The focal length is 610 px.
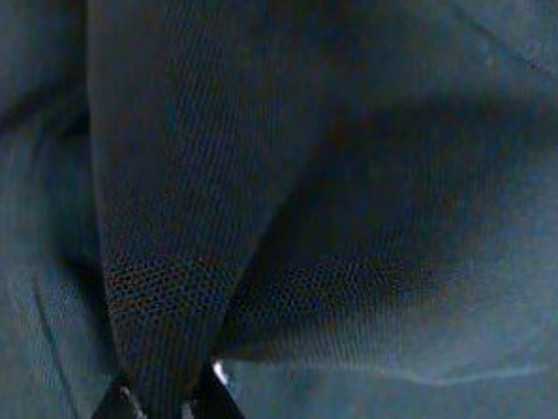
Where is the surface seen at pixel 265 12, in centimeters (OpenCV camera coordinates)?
(-0.4, -5.7, 17.5)

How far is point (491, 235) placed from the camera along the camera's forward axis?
201 millimetres

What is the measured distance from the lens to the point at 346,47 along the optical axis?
0.623 feet

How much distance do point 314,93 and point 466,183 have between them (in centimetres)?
5.5

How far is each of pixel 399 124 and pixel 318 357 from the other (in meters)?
0.075

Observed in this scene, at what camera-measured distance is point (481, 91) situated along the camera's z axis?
206mm

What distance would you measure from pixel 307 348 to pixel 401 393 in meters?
0.045

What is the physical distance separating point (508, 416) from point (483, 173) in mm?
82

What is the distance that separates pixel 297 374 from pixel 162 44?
0.110m

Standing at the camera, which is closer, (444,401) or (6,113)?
(6,113)

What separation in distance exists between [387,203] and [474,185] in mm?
29

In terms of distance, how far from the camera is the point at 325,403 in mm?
204

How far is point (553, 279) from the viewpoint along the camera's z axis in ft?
0.694

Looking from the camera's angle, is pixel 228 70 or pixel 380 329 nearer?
pixel 228 70

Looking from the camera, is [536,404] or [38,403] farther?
[536,404]

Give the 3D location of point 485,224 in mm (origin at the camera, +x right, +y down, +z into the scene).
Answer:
(62, 4, 200)

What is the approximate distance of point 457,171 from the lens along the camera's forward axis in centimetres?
20.1

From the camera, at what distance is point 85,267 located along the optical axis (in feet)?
0.566

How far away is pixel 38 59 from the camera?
6.60 inches

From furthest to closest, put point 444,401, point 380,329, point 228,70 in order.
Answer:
point 444,401 → point 380,329 → point 228,70

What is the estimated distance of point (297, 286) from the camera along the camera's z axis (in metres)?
0.181

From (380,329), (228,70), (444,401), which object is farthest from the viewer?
(444,401)

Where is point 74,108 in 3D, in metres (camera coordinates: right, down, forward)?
(-0.059, -0.029, 0.170)
